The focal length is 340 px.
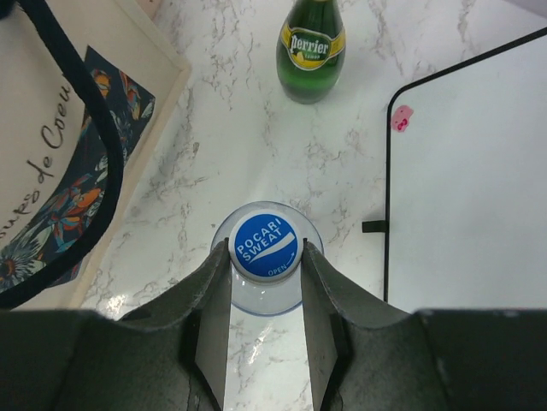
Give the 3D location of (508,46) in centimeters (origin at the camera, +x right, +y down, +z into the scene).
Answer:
(19.1, -12.9, 26.7)

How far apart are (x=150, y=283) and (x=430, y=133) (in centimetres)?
35.0

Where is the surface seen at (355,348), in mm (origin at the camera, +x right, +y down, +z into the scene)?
(14, 24, 56)

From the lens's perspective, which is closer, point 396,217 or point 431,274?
point 431,274

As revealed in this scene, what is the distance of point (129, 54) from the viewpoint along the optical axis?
11.93 inches

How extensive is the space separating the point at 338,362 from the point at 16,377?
0.056m

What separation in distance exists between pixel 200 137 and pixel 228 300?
1.004ft

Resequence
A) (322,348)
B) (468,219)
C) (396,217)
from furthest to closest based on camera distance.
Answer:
(396,217) → (468,219) → (322,348)

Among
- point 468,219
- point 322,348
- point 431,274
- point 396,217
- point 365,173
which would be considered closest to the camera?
point 322,348

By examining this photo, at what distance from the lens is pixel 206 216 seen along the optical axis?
399 mm

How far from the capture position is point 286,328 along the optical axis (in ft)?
1.277

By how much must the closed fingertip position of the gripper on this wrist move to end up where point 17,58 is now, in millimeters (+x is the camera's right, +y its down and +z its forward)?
(-132, -98, 25)

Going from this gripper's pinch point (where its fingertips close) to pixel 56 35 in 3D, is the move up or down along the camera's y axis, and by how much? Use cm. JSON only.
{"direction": "up", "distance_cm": 11.4}

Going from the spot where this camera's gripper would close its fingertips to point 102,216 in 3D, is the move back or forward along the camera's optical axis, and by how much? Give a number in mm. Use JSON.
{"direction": "forward", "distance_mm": 120}

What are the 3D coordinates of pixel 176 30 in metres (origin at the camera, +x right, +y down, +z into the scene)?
(-0.118, -0.216, 0.408)

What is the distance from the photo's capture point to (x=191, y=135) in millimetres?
402

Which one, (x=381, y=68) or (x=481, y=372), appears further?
(x=381, y=68)

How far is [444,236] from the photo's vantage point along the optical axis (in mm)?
307

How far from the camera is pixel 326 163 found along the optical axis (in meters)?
0.394

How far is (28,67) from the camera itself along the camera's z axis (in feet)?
0.601

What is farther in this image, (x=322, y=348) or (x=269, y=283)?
(x=269, y=283)

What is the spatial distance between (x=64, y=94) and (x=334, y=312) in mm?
234

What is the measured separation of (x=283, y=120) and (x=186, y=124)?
0.117 metres

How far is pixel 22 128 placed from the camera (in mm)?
194

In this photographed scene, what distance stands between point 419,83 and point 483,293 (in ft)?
0.690

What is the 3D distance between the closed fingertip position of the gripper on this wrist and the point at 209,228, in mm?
259

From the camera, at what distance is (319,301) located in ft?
0.311
